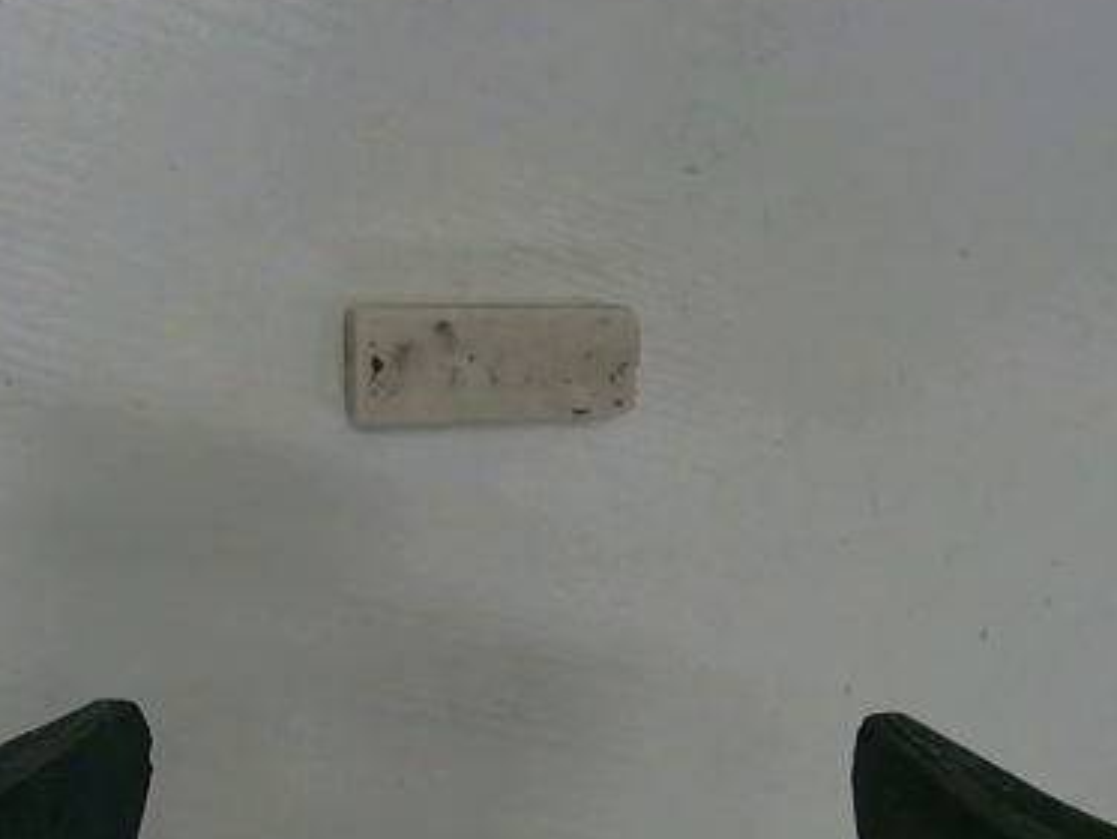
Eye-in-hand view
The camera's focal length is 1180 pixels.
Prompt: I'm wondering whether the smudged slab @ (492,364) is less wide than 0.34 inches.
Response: nope

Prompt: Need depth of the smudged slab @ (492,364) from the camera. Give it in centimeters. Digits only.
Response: 21.0

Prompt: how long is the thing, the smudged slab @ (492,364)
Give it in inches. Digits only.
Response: 2.1

